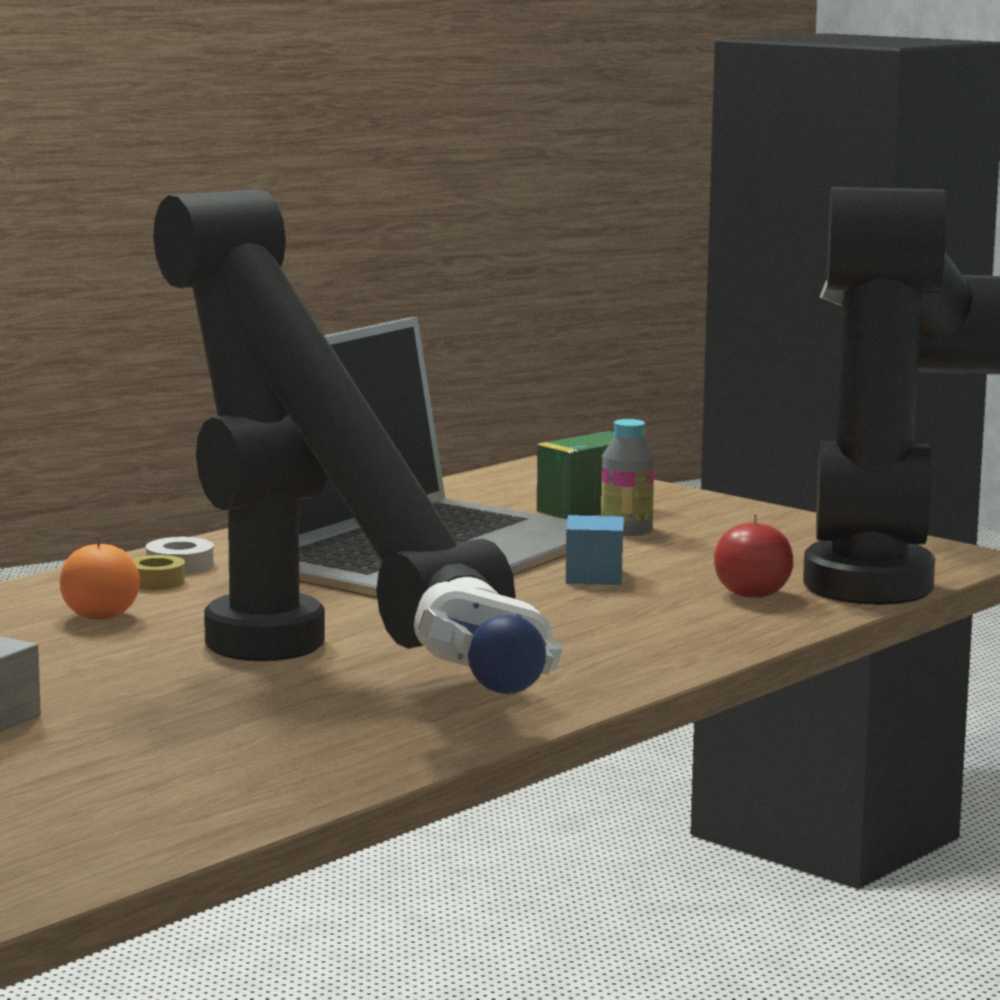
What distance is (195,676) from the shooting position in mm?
1952

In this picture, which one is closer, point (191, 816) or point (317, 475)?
point (191, 816)

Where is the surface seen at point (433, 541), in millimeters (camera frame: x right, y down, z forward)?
(-53, 33, 1922)

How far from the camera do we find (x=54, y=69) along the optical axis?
512.3cm

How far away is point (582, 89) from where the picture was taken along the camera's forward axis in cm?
579.0

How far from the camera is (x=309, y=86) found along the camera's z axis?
17.810ft

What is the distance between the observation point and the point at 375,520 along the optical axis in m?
1.930

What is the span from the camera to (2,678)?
1.809m

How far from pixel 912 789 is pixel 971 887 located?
0.556 ft

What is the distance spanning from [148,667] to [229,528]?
13.3 centimetres

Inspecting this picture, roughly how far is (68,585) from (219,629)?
0.546ft

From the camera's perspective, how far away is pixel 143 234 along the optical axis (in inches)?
208.77

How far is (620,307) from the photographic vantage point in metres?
5.976

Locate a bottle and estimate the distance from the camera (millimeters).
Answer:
(629, 478), 2394 millimeters

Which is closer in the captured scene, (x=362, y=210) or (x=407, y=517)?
(x=407, y=517)

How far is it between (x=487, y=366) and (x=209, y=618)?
3842mm

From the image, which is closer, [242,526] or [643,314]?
[242,526]

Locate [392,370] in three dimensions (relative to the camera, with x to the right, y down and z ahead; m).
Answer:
(-0.109, -0.131, 2.446)
